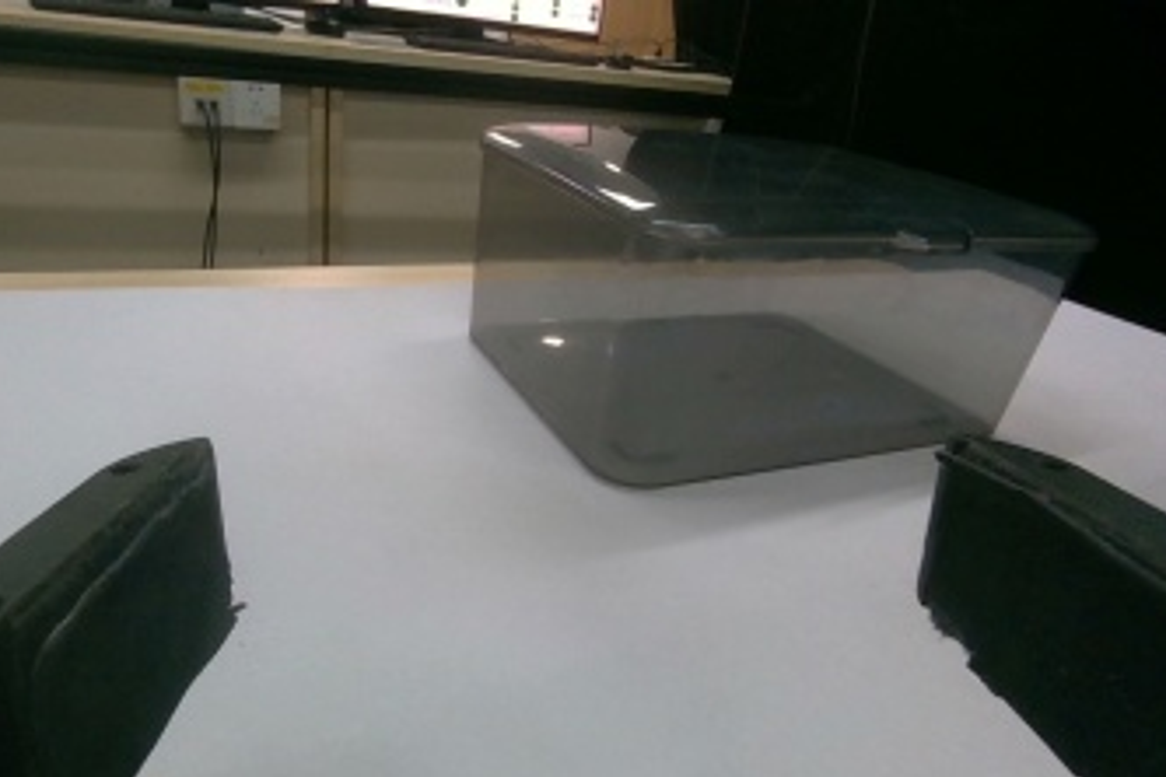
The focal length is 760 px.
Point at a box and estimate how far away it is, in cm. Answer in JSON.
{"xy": [761, 306], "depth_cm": 26.1}
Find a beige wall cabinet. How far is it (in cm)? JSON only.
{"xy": [19, 159], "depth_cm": 124.1}
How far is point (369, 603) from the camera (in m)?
0.220
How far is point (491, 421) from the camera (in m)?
0.322
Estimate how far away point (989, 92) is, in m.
1.202
